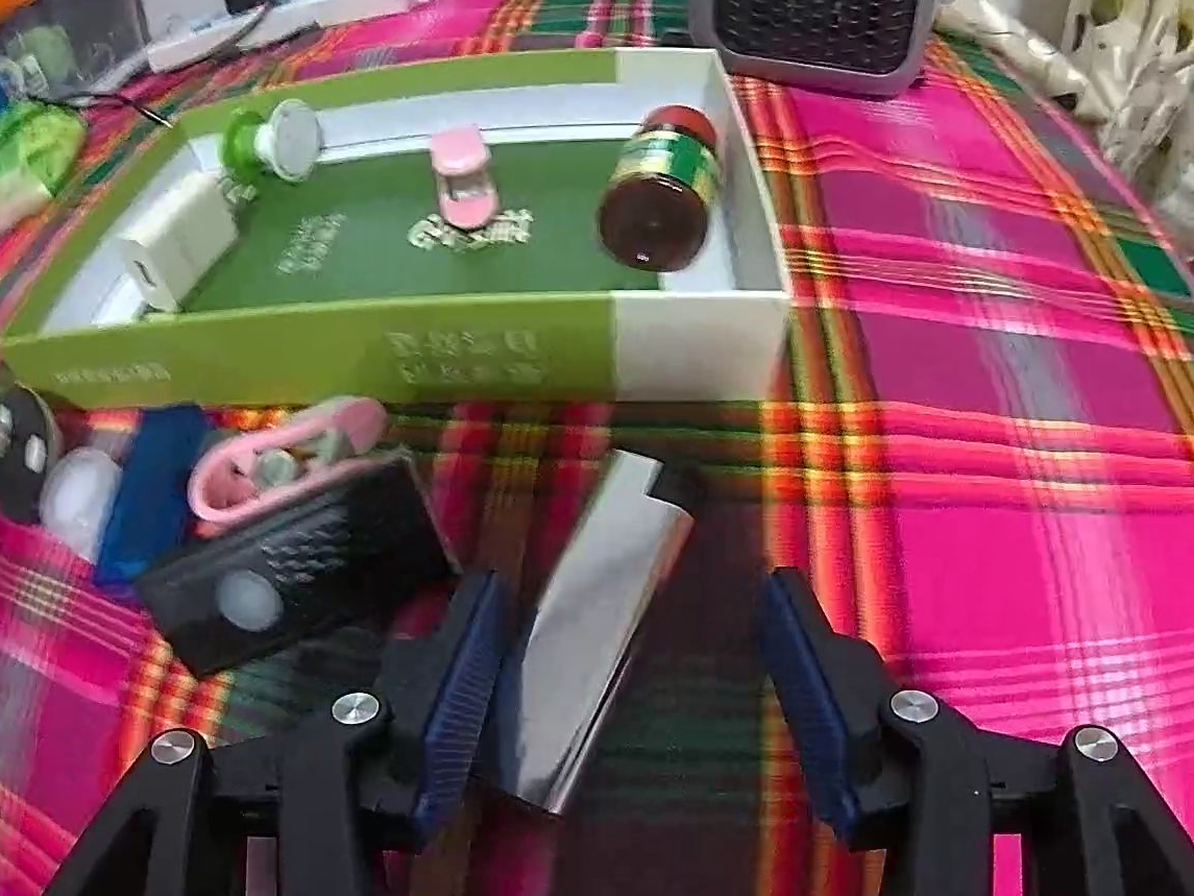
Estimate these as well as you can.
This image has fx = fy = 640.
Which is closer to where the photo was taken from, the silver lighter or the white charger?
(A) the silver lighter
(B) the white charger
(A) the silver lighter
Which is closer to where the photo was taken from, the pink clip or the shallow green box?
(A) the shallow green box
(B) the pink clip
(A) the shallow green box
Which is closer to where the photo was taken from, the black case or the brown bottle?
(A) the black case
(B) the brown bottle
(A) the black case
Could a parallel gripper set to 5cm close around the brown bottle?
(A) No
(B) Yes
(B) Yes
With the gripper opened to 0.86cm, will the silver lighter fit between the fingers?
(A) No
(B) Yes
(A) No
